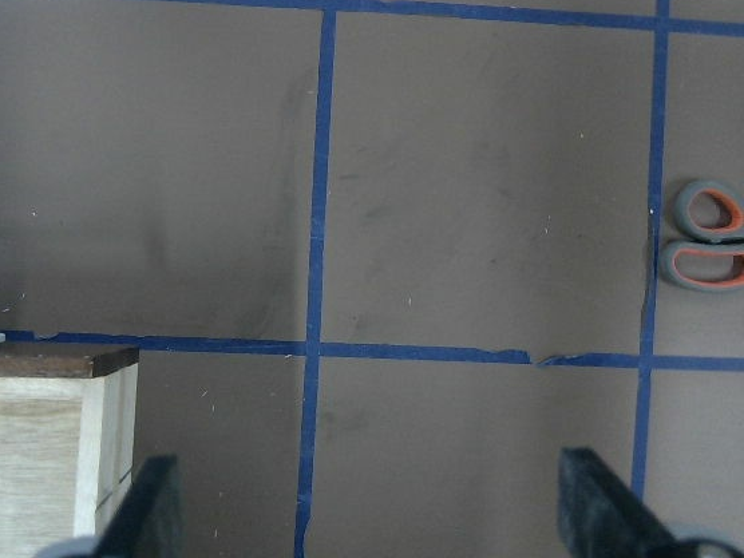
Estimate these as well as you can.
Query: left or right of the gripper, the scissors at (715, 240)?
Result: Right!
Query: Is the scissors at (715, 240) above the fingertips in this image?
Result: Yes.
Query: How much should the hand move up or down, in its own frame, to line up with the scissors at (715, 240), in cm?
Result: 2.8 centimeters up.
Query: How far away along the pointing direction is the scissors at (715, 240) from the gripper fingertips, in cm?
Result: Roughly 28.2 centimeters.
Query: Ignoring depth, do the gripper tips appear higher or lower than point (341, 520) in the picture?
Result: Higher.
